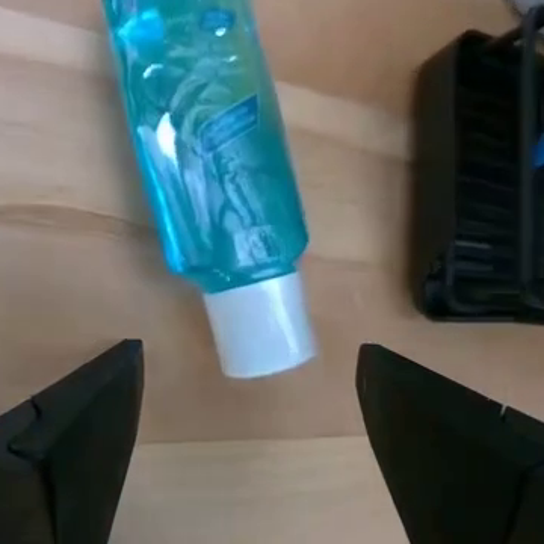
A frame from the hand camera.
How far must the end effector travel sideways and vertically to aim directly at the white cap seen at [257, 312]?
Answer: right 0.1 cm, up 1.3 cm
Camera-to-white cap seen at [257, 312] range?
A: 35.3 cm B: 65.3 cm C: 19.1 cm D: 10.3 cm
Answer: D
